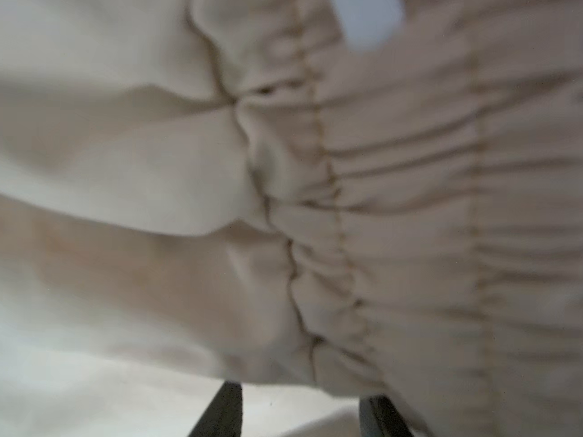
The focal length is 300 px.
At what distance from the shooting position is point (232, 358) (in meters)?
0.09

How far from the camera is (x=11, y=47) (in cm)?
6.5

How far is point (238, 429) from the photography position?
0.290ft

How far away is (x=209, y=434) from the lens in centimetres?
7.1

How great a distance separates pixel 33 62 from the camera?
6.7cm

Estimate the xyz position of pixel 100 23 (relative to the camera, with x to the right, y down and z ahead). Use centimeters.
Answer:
(-3.6, -3.5, 5.9)

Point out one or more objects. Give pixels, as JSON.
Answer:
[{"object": "gathered waistband", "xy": [495, 229]}]

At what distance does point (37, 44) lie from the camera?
0.06 metres

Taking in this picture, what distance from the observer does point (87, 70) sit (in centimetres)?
6.6

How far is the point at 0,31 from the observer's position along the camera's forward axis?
0.06 m
